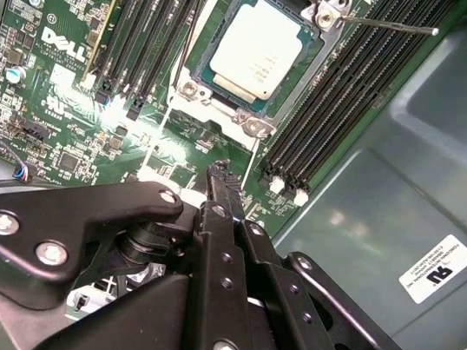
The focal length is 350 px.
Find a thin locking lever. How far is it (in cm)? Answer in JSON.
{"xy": [388, 24], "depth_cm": 15.1}
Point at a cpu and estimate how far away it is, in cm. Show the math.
Location: (259, 50)
Edges: (227, 29), (290, 67)
Size in pixels = √((290 − 227)² + (67 − 29)²) = 74 px
True size ≈ 4.2 cm
Distance from the camera = focal length × true size ÷ size in pixels = 350 × 4.2 ÷ 74 = 19.9 cm
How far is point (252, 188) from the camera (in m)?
0.250
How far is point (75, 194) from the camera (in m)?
0.094
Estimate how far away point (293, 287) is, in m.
0.098
